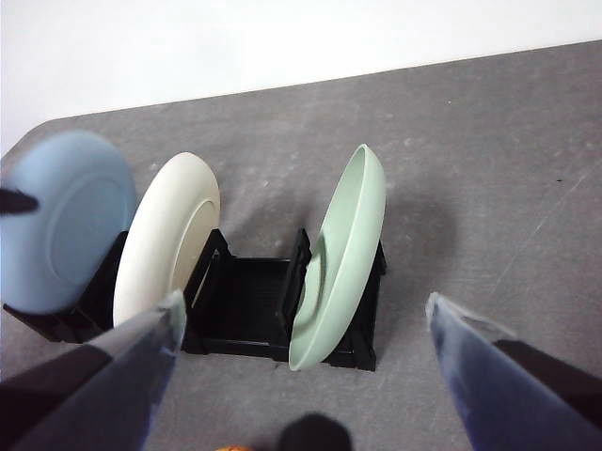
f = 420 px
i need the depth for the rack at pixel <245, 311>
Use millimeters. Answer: 468 mm or so.
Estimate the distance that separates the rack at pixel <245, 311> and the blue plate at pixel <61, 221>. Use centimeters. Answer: Roughly 20.3 cm.
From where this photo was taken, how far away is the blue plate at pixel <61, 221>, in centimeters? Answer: Around 40.7 cm.
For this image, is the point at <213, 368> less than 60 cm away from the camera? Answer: yes
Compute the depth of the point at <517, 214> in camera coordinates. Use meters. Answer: 0.458 m.
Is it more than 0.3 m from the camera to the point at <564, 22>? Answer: yes
